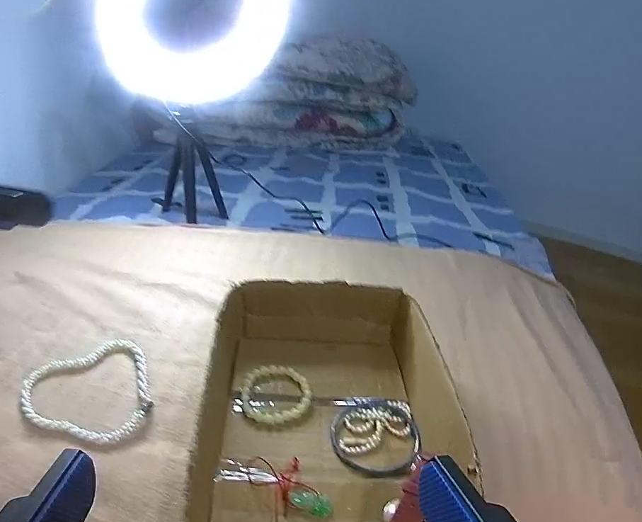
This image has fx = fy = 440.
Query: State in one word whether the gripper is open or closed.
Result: Open
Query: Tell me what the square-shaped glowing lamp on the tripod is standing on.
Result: The glowing lamp is ring-shaped, not square, and its tripod stands on the bed.
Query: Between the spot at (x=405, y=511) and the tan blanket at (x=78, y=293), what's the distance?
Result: ~44.3cm.
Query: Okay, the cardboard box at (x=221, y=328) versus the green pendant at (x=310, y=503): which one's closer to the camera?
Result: The green pendant.
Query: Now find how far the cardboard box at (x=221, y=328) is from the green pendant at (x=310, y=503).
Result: ~15.7cm.
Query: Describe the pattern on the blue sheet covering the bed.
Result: White wavy checks or grid lines
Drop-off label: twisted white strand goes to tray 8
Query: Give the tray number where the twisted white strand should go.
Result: Tray 8
